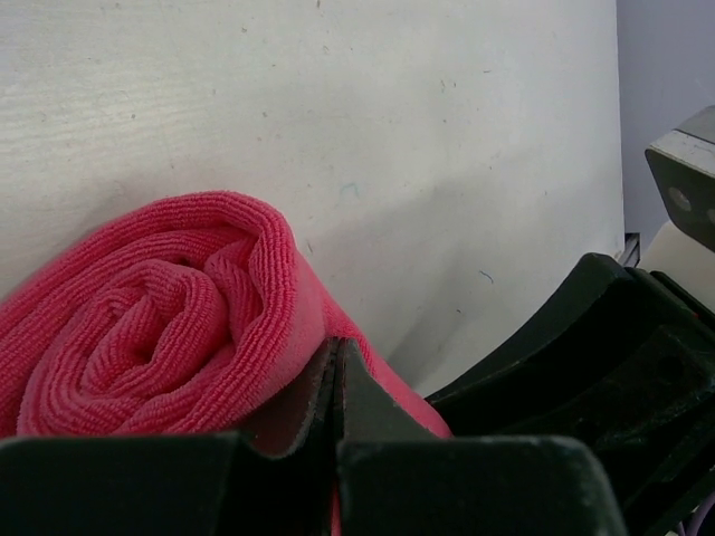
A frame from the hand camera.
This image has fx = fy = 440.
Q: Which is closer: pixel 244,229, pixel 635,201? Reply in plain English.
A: Pixel 244,229 is closer.
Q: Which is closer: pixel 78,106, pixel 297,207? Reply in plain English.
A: Pixel 78,106 is closer.
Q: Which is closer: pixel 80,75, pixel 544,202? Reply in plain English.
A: Pixel 80,75 is closer.
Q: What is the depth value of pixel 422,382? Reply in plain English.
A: About 257 mm from the camera.
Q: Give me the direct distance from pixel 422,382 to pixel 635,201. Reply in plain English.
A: The distance is about 596 mm.
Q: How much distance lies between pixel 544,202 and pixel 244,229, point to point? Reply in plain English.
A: About 342 mm.
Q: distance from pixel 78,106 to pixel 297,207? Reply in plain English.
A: That's roughly 82 mm.
